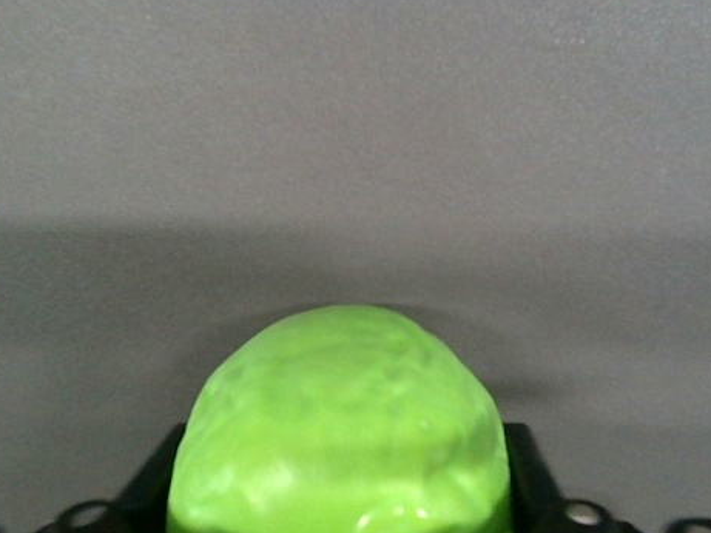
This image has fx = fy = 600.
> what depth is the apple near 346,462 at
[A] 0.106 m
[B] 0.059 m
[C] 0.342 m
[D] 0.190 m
[A] 0.106 m
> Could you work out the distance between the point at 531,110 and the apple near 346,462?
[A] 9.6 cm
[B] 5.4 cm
[A] 9.6 cm
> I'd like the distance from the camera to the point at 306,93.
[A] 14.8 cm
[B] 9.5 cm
[A] 14.8 cm
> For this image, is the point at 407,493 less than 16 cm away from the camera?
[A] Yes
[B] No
[A] Yes
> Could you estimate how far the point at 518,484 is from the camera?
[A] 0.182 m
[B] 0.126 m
[B] 0.126 m
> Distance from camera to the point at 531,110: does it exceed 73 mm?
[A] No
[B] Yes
[B] Yes
